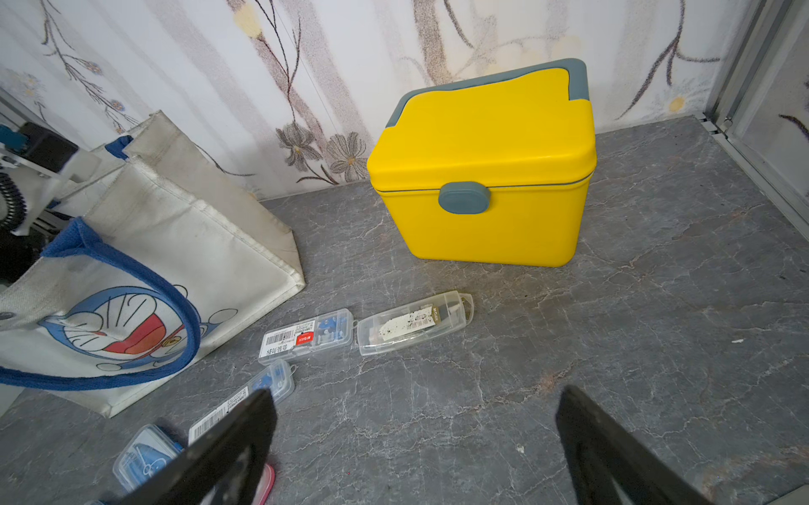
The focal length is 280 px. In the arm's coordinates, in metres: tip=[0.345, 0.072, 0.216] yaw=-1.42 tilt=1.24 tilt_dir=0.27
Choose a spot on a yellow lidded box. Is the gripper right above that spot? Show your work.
Yellow lidded box: pixel (482, 174)
Going straight down, the gripper lands at: (489, 482)
Error right in the image ≈ 0.045 m, after correcting for the viewing angle (in raw pixels, the point is left of the landing spot)
Error up in the image ≈ 0.182 m
Image right, in the arm's axes = (cos(yaw), sin(yaw)) = (cos(-1.42), sin(-1.42)) = (0.150, -0.989)
Image up, in the arm's axes = (-sin(yaw), cos(yaw)) = (0.989, 0.150)
Move = error right × image right + error up × image up = 0.045 × (0.150, -0.989) + 0.182 × (0.989, 0.150) = (0.187, -0.017) m
Target = tip + move = (0.345, 0.072) + (0.187, -0.017) = (0.532, 0.055) m
Length of the move = √(0.187² + (-0.017)²) = 0.188 m
Lined up (within 0.02 m)? 0.188 ≥ 0.02, so no
